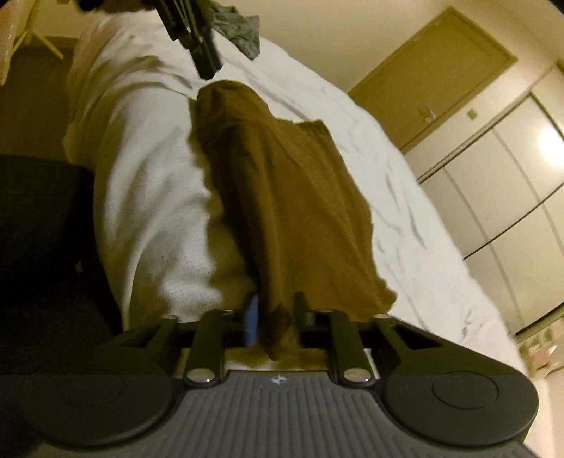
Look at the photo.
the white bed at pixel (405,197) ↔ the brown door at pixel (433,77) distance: 2013 mm
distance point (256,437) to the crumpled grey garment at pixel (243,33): 711 mm
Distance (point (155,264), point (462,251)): 2255 mm
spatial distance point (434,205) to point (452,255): 1396 mm
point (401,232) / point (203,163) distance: 442 mm
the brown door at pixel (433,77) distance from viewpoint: 1734 mm
